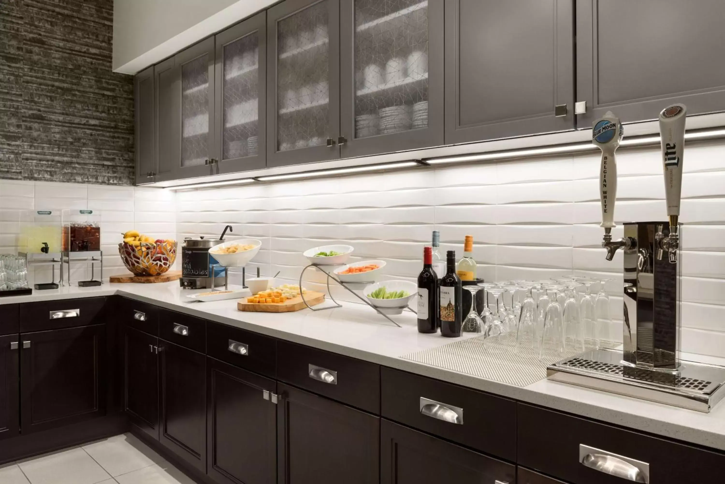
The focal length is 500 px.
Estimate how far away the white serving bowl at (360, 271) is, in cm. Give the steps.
Edges: (333, 271), (384, 266)
Physical size ≈ 22.6 cm
Size in pixels = √((384 - 333)² + (271 - 266)²) = 51 px
Distance = focal length × physical size / size in pixels = 500 × 22.6 / 51 = 221.6 cm
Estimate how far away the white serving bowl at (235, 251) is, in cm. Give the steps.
Edges: (209, 249), (259, 249)
Physical size ≈ 29.5 cm
Size in pixels = 259 - 209 = 50 px
Distance = focal length × physical size / size in pixels = 500 × 29.5 / 50 = 295.0 cm
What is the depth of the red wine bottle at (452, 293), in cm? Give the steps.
Edges: (451, 250), (450, 337)
Physical size ≈ 31.0 cm
Size in pixels = √((451 - 450)² + (337 - 250)²) = 87 px
Distance = focal length × physical size / size in pixels = 500 × 31.0 / 87 = 178.2 cm
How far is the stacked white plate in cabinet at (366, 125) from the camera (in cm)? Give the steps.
Edges: (366, 114), (366, 137)
Physical size ≈ 9.8 cm
Size in pixels = 137 - 114 = 23 px
Distance = focal length × physical size / size in pixels = 500 × 9.8 / 23 = 213.0 cm
